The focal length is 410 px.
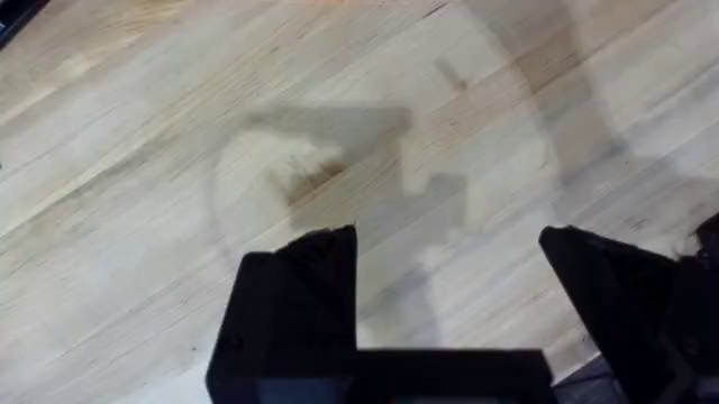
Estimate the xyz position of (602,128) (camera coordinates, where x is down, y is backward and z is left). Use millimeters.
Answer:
(-90, -470, -283)

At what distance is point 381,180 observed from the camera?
45.6 centimetres

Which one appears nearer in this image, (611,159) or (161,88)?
(161,88)

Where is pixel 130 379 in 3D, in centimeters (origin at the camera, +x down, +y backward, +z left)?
(19.4, -45.6, 25.2)

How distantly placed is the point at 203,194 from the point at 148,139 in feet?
0.26

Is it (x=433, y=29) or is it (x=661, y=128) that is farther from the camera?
(x=661, y=128)

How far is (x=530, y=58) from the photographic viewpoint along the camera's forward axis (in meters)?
0.46

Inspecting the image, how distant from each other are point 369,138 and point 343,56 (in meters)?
0.09

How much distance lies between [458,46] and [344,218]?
0.23 metres

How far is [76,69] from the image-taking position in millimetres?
419

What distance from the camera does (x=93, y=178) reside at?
0.43 metres

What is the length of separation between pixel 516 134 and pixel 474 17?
13.6 centimetres

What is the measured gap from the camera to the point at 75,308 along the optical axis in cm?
44.3

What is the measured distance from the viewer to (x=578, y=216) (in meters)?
0.48

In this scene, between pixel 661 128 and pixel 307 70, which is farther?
pixel 661 128

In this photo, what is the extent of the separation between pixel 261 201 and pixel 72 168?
0.647 feet

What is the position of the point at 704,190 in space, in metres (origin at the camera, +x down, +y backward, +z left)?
(-0.019, -0.489, -0.417)

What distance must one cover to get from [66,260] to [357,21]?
40.3 cm

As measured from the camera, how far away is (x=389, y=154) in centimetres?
45.4

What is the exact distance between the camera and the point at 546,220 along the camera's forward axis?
1.561 feet

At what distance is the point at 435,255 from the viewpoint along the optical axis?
0.47 meters
